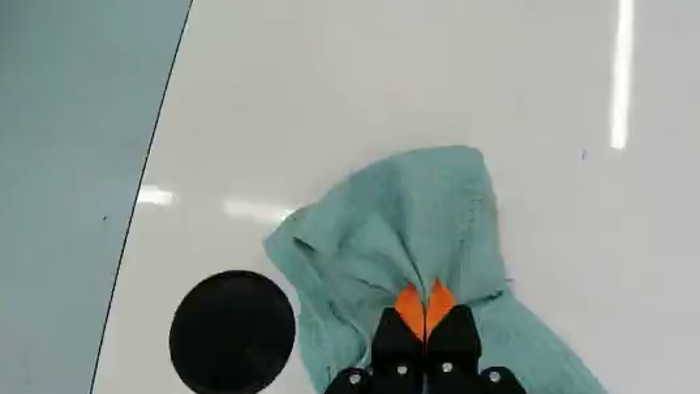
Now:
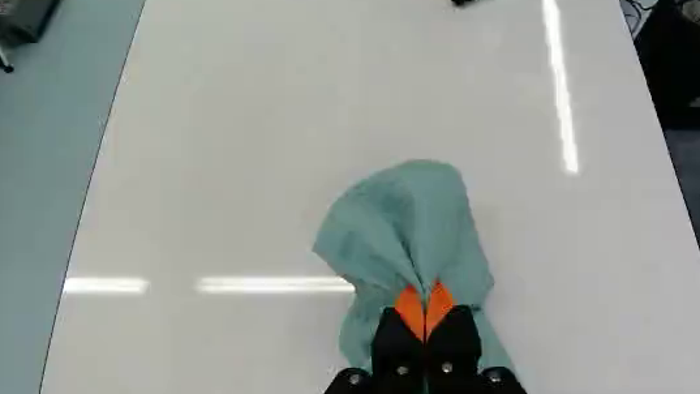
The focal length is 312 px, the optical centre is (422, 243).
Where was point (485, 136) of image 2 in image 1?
[668, 2]
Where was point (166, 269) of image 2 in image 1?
[285, 98]
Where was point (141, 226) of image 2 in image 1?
[256, 48]
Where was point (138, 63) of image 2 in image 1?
out of view
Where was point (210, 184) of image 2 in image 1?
[338, 11]
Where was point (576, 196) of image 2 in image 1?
out of view
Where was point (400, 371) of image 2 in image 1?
on the gripper
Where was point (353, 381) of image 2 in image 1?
on the gripper
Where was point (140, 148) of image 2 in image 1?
out of view
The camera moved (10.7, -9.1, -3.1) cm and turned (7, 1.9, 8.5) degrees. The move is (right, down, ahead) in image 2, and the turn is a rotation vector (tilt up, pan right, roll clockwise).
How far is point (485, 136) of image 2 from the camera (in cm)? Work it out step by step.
In image 1: (668, 2)
Lens distortion: too large to triangulate
Depth ≈ 32.4 cm
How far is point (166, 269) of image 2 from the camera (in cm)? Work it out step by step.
In image 1: (285, 98)
Lens distortion: small
Corrected for the turn = (285, 98) rotated by (-7, -1.9, -8.5) degrees = (262, 162)
Shift in y = 162 − 269 = -107 px
Pixels from centre = 162 − 243 = -81 px
Depth = (focal length × move down − pixels from centre × move ahead) ÷ shift = (312 × (-9.1) − (-81) × (-3.1)) ÷ (-107) = (-2839.2 − 251.1) ÷ (-107) = -3090.3 ÷ (-107) = 28.9 cm
